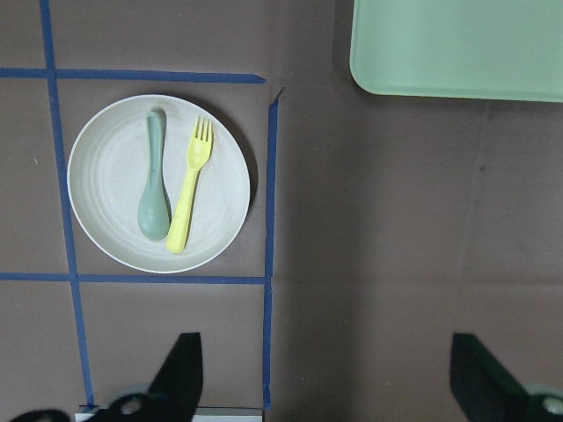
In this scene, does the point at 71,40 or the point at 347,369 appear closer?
the point at 71,40

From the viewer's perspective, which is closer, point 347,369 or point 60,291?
point 60,291

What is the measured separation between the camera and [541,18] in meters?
0.435

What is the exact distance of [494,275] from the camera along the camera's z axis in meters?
0.507

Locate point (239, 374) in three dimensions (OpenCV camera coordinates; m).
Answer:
(-0.060, 0.215, 0.533)

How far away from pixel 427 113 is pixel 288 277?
0.251m

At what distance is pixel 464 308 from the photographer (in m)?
0.517

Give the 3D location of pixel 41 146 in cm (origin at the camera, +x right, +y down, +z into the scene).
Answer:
(-27.4, -7.2, 45.7)

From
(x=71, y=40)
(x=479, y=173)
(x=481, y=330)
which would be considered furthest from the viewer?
(x=481, y=330)

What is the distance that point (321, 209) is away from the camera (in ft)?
1.579

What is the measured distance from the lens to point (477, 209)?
1.593 feet

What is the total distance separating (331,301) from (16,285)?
1.269ft

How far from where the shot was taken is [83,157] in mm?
451

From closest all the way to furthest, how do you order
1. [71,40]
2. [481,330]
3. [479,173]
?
[71,40]
[479,173]
[481,330]

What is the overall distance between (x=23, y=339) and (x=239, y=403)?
11.36 inches

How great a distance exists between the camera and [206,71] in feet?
1.446

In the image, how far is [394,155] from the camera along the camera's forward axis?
0.467 metres

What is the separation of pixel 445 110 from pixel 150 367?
0.480 meters

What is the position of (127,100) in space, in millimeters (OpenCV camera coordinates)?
(-167, -116, 432)

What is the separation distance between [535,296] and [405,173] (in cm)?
23.9

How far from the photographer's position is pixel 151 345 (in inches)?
20.46

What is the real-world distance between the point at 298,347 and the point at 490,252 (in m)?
0.267

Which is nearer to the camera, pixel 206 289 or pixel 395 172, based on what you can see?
pixel 395 172
